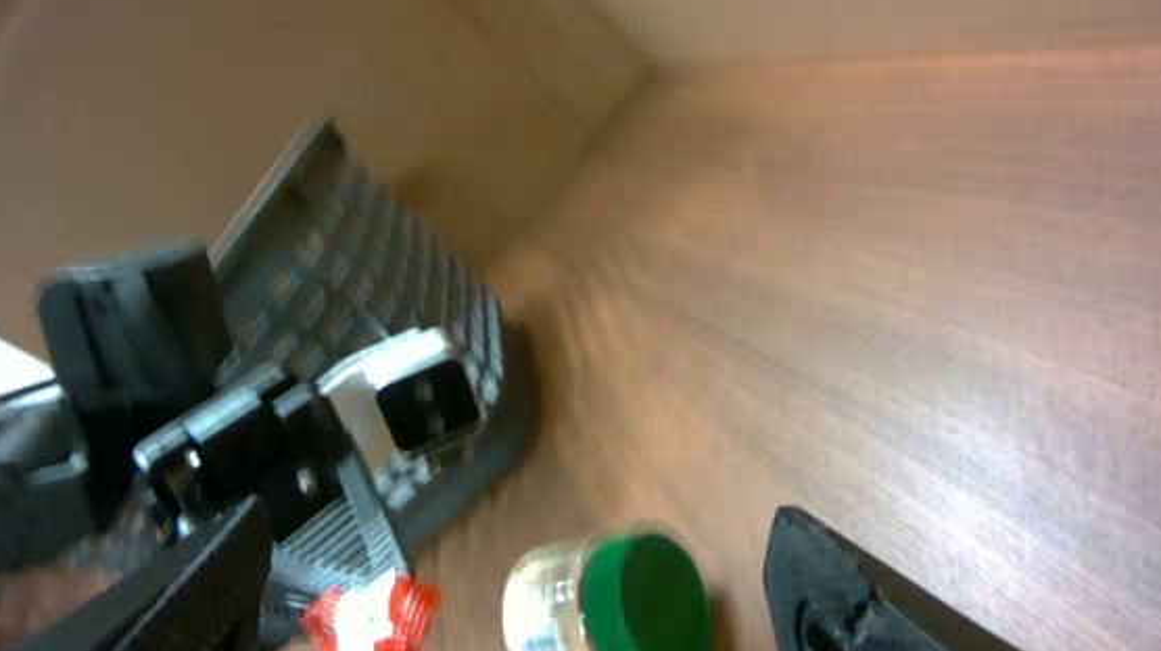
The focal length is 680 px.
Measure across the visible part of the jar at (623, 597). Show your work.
Real size ≈ 9.9 cm
Edge pixels: (504, 597), (706, 597)
Size in the image = 706 − 504 = 202 px
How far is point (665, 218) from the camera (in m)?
0.599
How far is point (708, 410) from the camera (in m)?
0.410
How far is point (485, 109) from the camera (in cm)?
85.6
